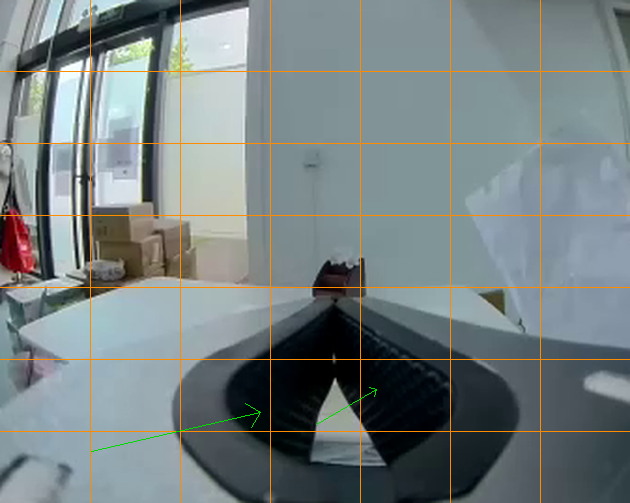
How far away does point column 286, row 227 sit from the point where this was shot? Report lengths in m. 1.53 m
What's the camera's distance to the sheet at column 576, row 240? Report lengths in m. 0.25 m
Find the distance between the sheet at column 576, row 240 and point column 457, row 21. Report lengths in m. 1.53 m
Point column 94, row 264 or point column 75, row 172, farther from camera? point column 75, row 172
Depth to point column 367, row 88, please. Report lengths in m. 1.27 m
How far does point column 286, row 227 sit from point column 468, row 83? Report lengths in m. 1.24 m
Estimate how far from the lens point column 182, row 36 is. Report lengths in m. 1.71 m
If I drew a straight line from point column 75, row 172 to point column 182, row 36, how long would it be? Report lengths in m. 1.59 m
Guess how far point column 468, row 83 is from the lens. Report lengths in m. 1.16 m
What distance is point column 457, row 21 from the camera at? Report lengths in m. 1.07 m
